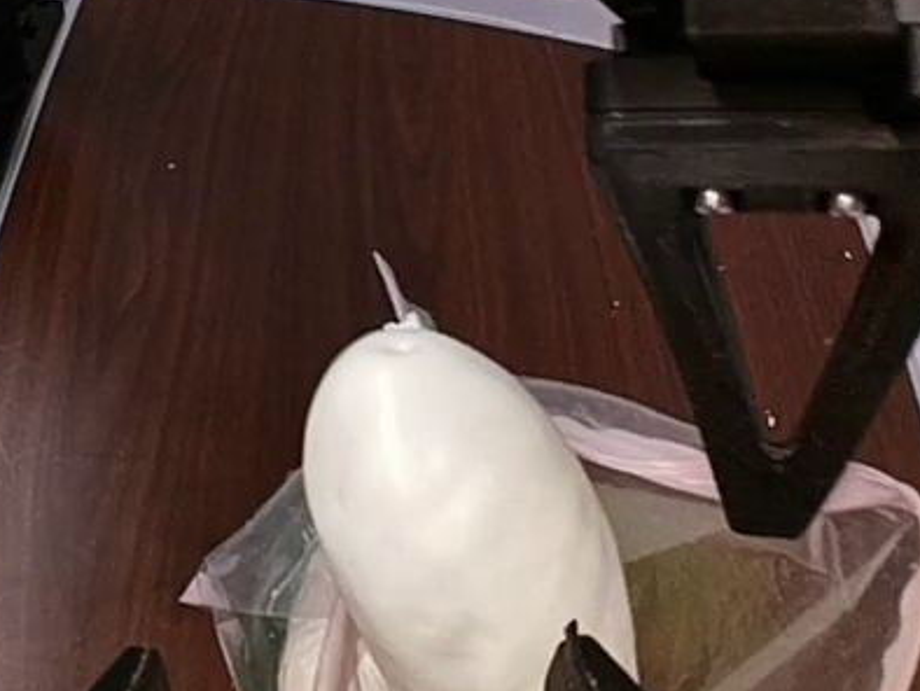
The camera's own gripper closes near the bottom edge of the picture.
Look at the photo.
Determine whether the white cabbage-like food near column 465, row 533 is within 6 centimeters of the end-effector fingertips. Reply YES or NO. YES
